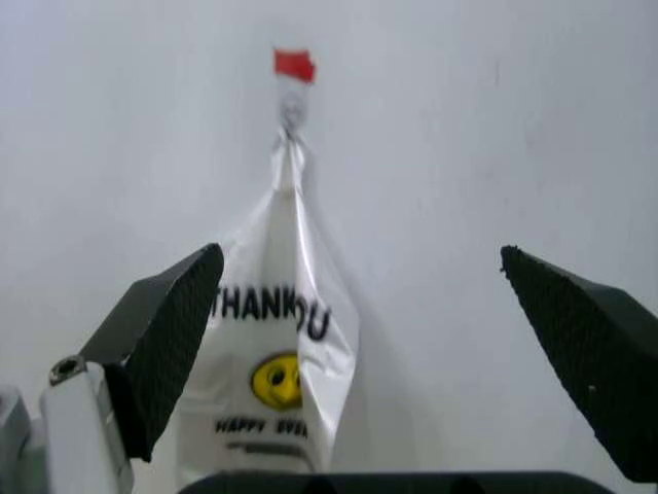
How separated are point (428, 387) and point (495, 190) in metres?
0.210

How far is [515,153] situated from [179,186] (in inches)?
18.28

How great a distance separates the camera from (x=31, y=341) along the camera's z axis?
0.556 metres

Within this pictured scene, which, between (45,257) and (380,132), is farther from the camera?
(45,257)

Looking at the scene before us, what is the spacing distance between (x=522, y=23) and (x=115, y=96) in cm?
57.7

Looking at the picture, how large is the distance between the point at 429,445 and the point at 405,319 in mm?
131

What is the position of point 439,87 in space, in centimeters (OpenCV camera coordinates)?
(14.8, -15.7, 43.1)

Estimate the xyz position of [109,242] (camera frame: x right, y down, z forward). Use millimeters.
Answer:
(-338, -9, 522)

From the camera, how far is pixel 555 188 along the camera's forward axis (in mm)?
413

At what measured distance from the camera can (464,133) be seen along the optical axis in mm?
428

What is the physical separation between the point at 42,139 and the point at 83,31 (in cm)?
14.8

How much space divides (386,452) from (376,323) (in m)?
0.134

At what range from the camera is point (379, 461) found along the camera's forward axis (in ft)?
1.510

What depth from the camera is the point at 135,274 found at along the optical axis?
0.516 metres

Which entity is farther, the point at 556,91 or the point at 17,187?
the point at 17,187

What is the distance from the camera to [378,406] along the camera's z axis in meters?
0.458

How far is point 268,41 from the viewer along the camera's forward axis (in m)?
0.466

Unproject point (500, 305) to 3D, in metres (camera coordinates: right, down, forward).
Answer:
(0.225, 0.053, 0.428)

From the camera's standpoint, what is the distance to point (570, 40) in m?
0.403

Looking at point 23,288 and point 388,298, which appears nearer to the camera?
point 388,298

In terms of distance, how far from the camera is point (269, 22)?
1.526 feet
